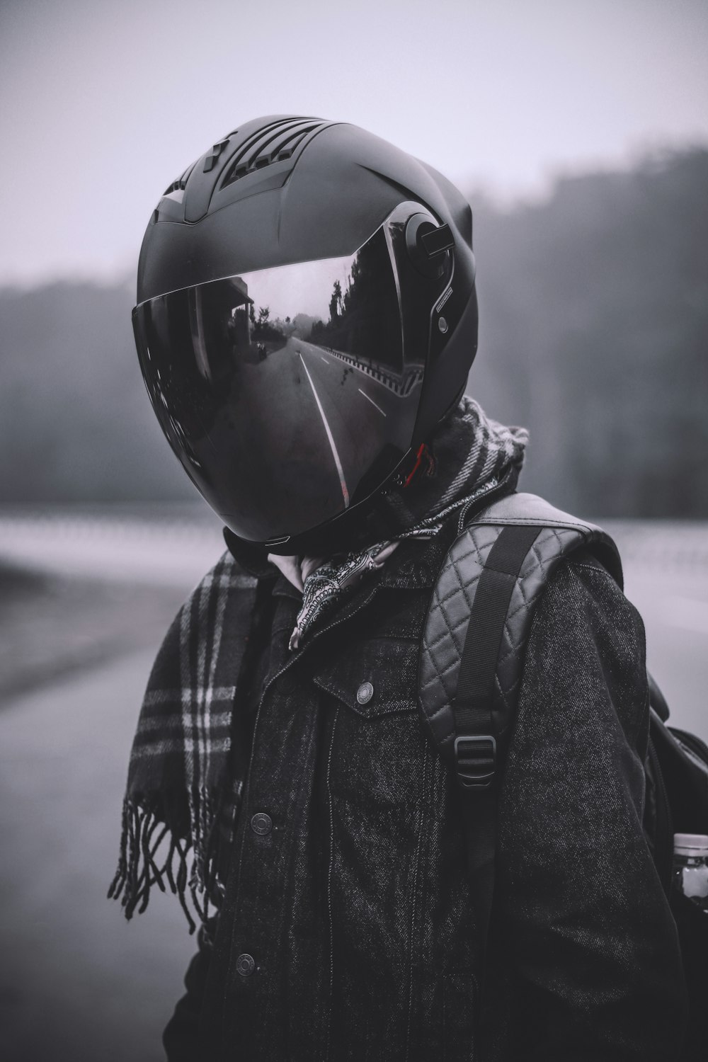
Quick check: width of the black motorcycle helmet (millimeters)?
279mm
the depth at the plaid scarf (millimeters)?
735mm
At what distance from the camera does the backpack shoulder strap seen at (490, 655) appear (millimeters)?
525mm
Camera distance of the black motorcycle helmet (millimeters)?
582mm
